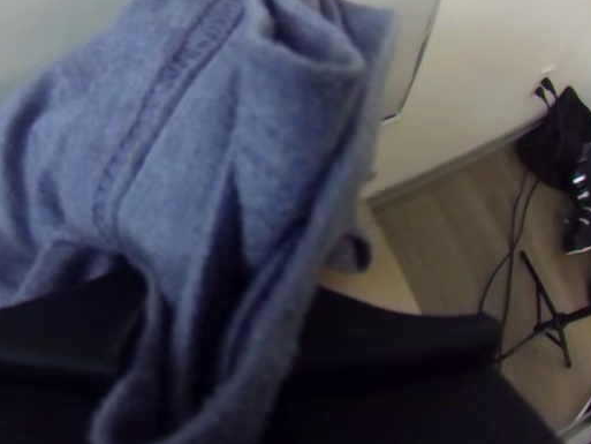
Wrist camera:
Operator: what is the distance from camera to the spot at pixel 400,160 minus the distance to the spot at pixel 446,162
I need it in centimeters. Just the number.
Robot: -16.3
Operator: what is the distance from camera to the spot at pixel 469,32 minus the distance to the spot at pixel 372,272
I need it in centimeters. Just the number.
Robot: 38.0
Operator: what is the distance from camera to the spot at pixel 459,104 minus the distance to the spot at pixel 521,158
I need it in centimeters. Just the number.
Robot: -45.3
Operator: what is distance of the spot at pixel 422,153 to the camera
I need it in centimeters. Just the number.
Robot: 86.6
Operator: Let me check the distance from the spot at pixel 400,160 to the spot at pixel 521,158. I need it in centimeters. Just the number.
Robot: 65.1
